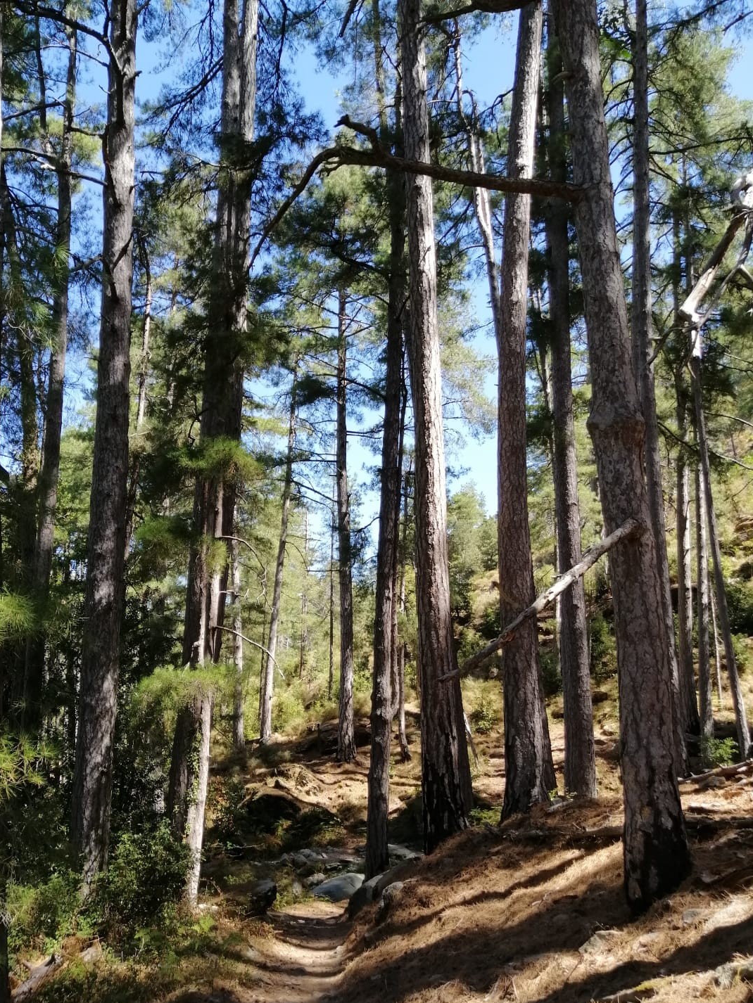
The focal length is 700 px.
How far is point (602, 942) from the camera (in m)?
4.39
